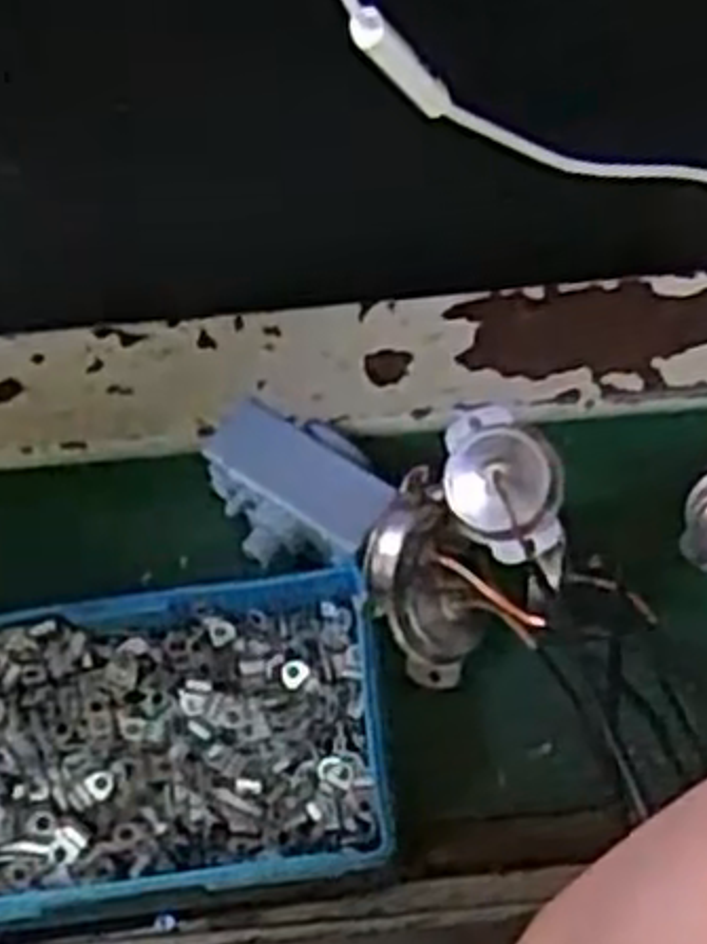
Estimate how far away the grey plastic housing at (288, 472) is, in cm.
33.7
